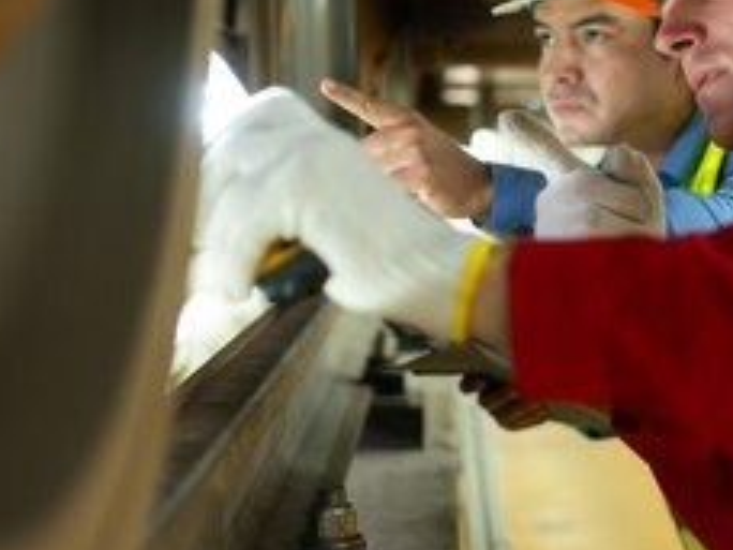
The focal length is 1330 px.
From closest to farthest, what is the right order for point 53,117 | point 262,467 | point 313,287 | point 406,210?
1. point 53,117
2. point 406,210
3. point 313,287
4. point 262,467

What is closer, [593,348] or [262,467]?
[593,348]

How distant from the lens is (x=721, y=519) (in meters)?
1.58

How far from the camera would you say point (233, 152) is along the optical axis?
0.99 m

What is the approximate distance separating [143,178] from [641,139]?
1.69 meters

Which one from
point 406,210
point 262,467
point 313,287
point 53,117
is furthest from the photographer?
point 262,467

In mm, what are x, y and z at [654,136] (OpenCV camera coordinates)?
(494, -238, 2264)

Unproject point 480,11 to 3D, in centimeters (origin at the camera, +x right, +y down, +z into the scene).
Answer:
(33, -77, 386)

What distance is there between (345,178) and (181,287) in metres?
0.25

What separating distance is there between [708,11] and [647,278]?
0.60 meters

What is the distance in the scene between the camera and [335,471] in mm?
1800

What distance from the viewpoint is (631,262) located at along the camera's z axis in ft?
2.65

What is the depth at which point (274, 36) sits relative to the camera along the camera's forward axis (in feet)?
9.05

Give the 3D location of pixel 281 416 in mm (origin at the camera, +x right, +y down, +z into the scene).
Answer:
(-101, 169, 1619)

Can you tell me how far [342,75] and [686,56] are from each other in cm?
146

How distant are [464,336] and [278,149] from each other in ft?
0.69

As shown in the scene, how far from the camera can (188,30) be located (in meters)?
0.71

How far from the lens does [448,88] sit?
21.7ft

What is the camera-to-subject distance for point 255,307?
7.10ft

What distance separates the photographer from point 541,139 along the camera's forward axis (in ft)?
6.57

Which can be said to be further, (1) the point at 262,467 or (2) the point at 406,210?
(1) the point at 262,467

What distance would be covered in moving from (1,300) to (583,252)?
35 centimetres
